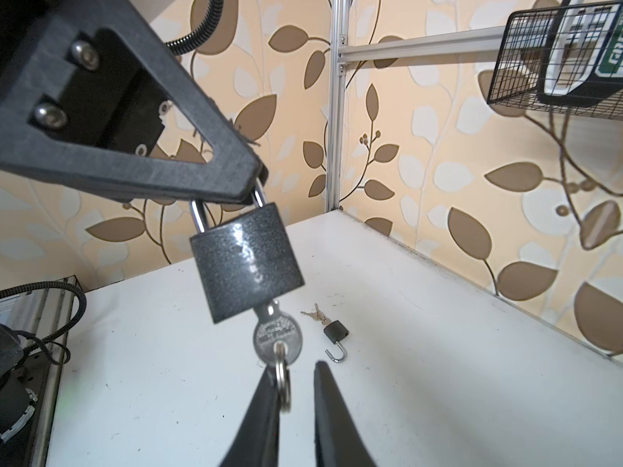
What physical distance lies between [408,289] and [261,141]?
0.51 metres

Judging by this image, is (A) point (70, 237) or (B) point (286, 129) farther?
(B) point (286, 129)

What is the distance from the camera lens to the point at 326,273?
1.946ft

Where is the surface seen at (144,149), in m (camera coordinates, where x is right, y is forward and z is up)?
(-0.076, 0.113, 0.036)

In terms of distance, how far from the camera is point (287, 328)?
9.7 cm

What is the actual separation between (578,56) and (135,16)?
0.42m

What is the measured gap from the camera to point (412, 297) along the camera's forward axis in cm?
53.5

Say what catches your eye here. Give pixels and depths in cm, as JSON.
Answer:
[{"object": "small silver key", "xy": [276, 334], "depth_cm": 9.5}, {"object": "dark grey metal padlock", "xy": [248, 267], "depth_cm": 8.1}]

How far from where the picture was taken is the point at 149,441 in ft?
1.03

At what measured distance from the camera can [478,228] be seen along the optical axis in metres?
0.56

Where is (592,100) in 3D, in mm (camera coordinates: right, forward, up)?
(296, 290, 132)

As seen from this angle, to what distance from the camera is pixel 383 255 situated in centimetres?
65.7

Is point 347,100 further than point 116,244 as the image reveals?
Yes

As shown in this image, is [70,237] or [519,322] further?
[70,237]

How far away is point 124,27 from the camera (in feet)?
0.25

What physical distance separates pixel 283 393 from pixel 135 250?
2.273 ft

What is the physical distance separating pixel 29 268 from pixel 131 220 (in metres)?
0.21

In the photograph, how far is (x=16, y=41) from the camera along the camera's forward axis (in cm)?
7.2
